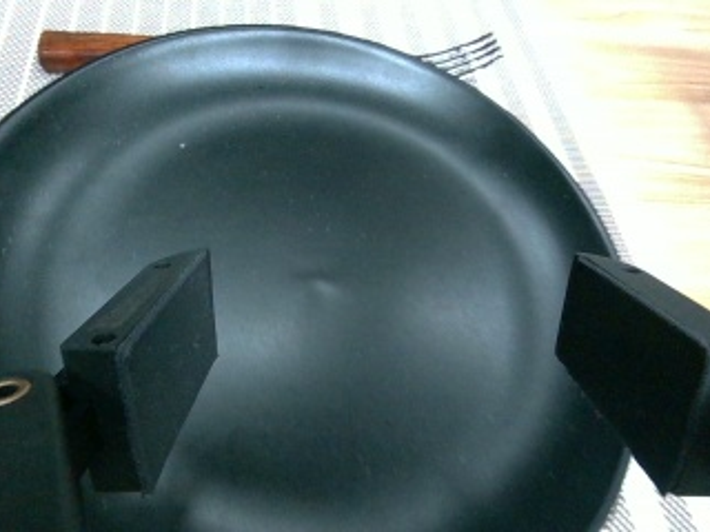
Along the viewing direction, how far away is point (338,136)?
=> 7.7 inches.
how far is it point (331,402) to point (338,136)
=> 4.2 inches.
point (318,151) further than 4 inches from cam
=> Yes.
